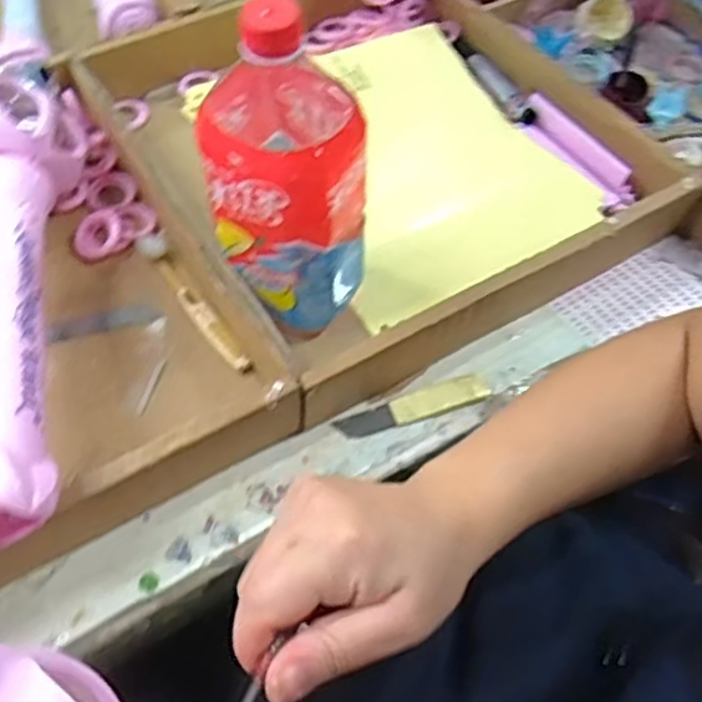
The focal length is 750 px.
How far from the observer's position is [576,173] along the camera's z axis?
0.619m

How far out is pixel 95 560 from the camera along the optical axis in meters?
0.435

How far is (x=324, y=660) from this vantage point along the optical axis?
272mm

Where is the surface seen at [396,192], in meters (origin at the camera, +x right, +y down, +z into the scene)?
(0.037, -0.131, 0.620)

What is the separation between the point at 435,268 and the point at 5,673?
16.52 inches

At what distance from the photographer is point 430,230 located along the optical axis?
1.929 ft

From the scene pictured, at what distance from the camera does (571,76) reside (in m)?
0.673

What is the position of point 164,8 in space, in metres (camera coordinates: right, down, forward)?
(-0.166, -0.305, 0.660)

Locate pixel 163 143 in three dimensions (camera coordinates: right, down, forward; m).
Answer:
(-0.163, -0.180, 0.645)

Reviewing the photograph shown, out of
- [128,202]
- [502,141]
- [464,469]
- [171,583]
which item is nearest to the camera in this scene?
[464,469]

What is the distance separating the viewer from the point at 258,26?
14.16 inches

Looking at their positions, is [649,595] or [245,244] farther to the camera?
[649,595]

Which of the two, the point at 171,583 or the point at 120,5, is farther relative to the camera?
the point at 120,5

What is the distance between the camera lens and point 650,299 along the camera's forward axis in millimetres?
564

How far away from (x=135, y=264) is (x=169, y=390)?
0.102 metres

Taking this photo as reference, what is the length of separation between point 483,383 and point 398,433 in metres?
0.070

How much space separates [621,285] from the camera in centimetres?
57.1

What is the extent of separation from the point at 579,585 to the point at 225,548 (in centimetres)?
25.0

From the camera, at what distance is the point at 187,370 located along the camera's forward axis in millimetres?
509

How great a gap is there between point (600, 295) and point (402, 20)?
351mm

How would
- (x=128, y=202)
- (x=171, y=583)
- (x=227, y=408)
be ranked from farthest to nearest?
1. (x=128, y=202)
2. (x=227, y=408)
3. (x=171, y=583)

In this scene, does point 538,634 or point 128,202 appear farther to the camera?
point 128,202

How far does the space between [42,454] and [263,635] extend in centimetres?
16.5
